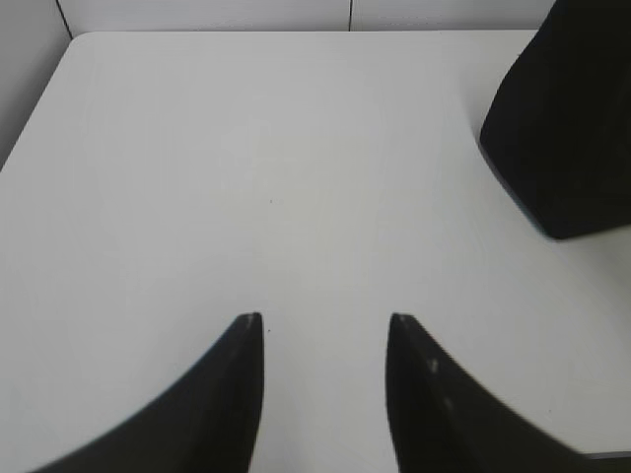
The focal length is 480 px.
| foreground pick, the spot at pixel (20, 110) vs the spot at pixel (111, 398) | the spot at pixel (111, 398) |
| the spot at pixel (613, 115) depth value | 319 millimeters |
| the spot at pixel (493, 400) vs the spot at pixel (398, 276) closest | the spot at pixel (493, 400) |
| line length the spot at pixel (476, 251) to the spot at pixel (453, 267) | 27 millimeters |
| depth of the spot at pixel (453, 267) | 369 millimeters |
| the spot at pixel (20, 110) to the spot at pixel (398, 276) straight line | 419 millimeters |
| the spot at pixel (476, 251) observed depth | 380 millimeters |
